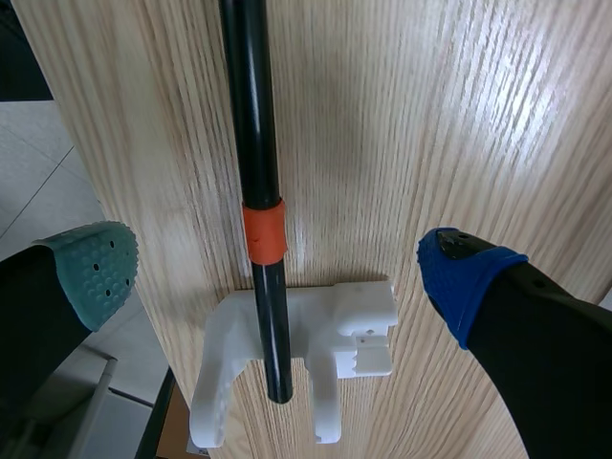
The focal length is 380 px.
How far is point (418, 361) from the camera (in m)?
0.214
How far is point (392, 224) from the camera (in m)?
0.152
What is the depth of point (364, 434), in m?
0.272
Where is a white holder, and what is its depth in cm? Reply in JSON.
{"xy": [326, 392], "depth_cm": 13.9}
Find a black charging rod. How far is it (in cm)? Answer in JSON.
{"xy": [250, 143], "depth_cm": 10.1}
